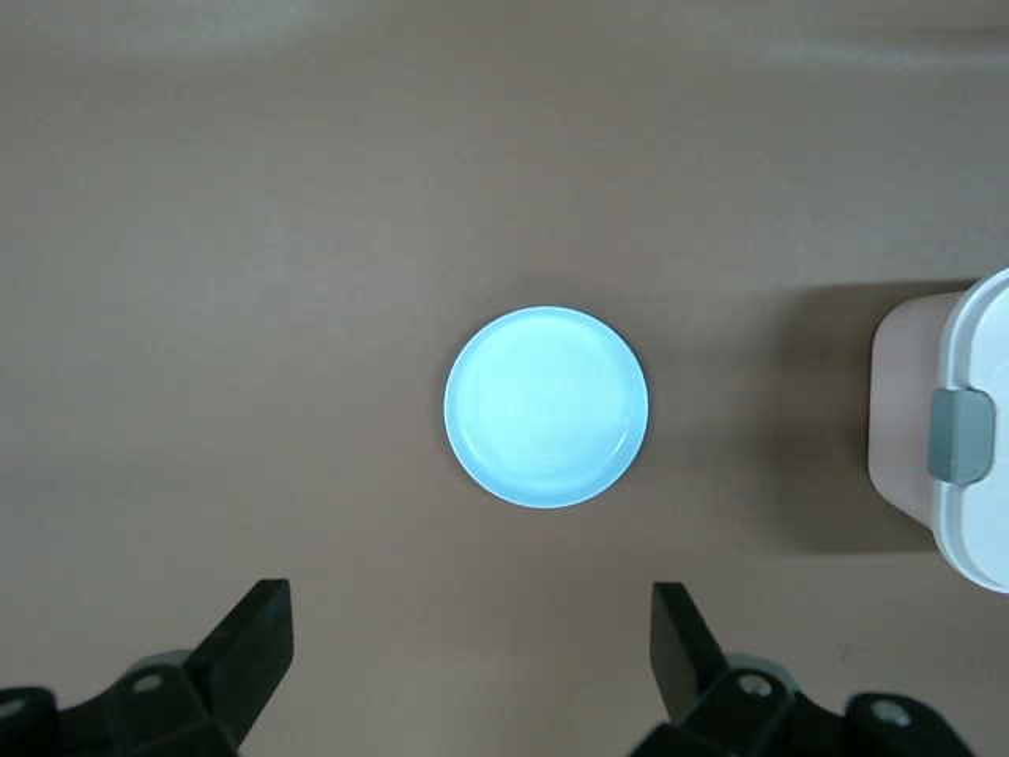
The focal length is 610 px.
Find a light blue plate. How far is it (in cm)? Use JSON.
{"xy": [544, 407], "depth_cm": 57.0}
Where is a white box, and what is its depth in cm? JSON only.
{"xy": [979, 357], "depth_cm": 41.0}
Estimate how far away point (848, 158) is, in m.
0.545
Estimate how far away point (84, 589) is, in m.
0.606
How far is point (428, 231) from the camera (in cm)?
55.9
